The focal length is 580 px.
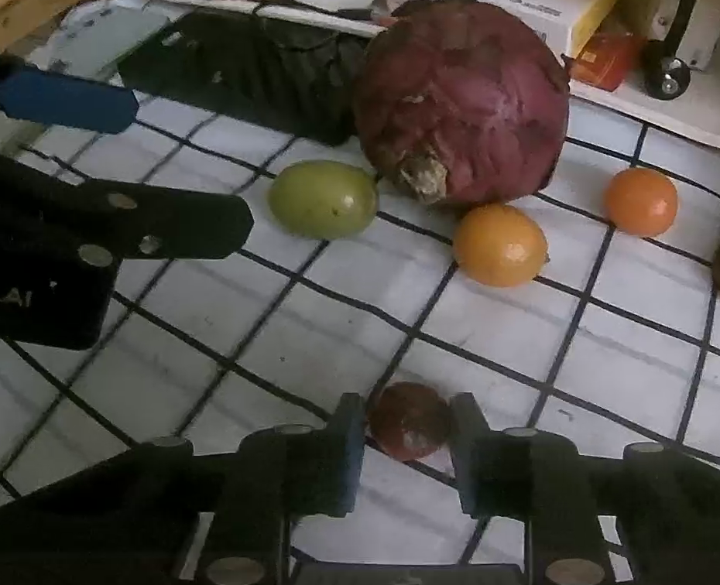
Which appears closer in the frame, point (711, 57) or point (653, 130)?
point (653, 130)

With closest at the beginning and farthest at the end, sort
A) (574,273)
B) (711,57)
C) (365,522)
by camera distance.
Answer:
(365,522) < (574,273) < (711,57)

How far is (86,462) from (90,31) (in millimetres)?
282

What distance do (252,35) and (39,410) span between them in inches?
8.34

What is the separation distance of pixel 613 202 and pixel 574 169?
3.0 cm

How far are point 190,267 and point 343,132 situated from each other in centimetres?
8.8

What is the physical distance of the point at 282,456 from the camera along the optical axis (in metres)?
0.089

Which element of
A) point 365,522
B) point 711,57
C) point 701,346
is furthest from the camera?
point 711,57

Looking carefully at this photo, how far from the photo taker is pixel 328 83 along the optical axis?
10.05 inches

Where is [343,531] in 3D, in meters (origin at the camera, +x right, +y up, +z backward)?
(-0.005, -0.066, -0.151)

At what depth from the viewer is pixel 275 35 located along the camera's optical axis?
27.9 centimetres

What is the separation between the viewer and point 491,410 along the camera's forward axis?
0.554ft

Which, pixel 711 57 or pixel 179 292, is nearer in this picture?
pixel 179 292

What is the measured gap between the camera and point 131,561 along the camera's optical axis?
0.187ft

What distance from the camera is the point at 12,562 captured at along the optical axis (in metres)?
0.052

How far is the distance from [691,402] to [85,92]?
0.226 metres

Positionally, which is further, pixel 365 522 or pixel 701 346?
pixel 701 346

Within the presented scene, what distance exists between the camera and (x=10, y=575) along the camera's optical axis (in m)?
0.050

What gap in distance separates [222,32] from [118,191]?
0.201 m

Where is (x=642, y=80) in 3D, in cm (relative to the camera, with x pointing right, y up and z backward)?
(14.0, 10.6, -25.1)

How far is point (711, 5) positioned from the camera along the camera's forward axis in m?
0.232

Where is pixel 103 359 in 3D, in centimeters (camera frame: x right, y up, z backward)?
(-9.0, -2.4, -18.8)

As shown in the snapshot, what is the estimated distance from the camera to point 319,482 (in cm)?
9.8
